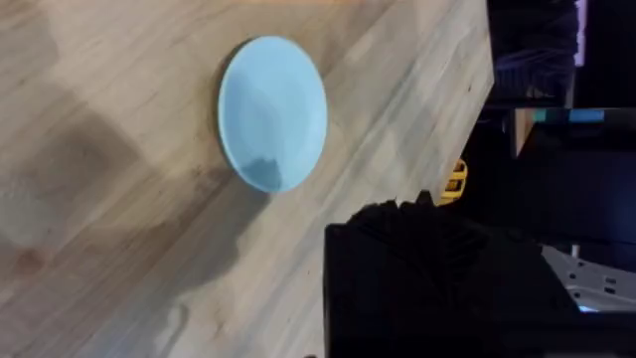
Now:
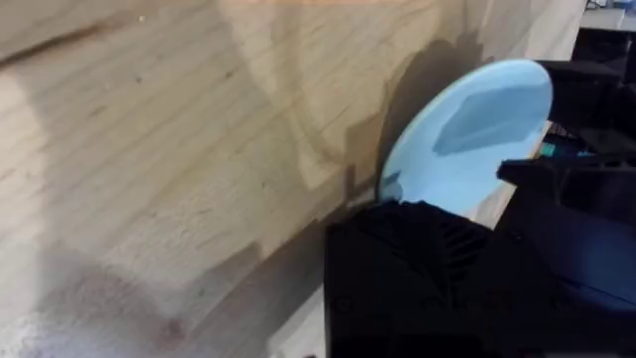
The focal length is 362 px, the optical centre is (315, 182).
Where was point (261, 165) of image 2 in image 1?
[77, 141]
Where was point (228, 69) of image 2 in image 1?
[20, 81]
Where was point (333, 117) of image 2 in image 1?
[142, 104]
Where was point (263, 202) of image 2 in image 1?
[90, 167]
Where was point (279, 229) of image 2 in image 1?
[116, 187]
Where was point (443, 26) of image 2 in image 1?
[251, 24]
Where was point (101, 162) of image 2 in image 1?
out of view
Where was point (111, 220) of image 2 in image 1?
out of view
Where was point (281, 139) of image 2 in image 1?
[91, 122]
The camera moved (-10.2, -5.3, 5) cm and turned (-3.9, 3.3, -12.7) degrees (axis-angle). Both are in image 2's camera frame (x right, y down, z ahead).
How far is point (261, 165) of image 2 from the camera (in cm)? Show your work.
Same point in image 1: (77, 141)
Lens distortion: small
Without the rotation = (77, 141) rotated by (3.9, -3.3, 12.7) degrees = (61, 57)
Parallax in x = 61 - 261 = -200 px
Pixels from centre = 61 - 315 = -254 px
Depth = (focal length * move right - pixels from centre * move ahead) / parallax = (362 * (-10.2) - (-254) * 5) / (-200) = (-3692.4 - (-1270)) / (-200) = -2422.4 / (-200) = 12.1 cm
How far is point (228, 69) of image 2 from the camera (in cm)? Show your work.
Same point in image 1: (20, 81)
Lens distortion: small
Without the rotation = (20, 81) rotated by (3.9, -3.3, 12.7) degrees = (10, -22)
Parallax in x = 10 - 228 = -218 px
Pixels from centre = 10 - 315 = -305 px
Depth = (focal length * move right - pixels from centre * move ahead) / parallax = (362 * (-10.2) - (-305) * 5) / (-218) = (-3692.4 - (-1525)) / (-218) = -2167.4 / (-218) = 9.9 cm
